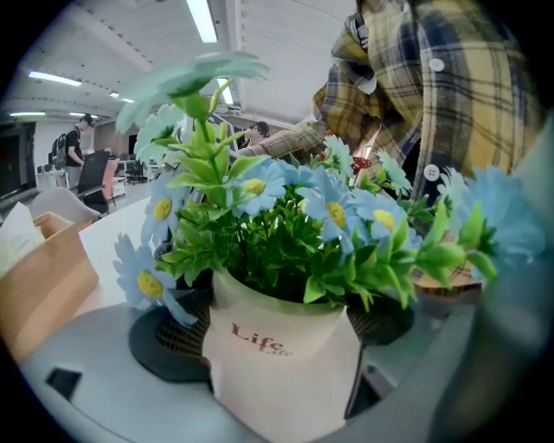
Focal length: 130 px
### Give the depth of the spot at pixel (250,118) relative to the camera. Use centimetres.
~368.4 cm

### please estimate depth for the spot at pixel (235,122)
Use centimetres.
~365.1 cm

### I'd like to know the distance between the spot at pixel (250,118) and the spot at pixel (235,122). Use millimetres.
~506 mm

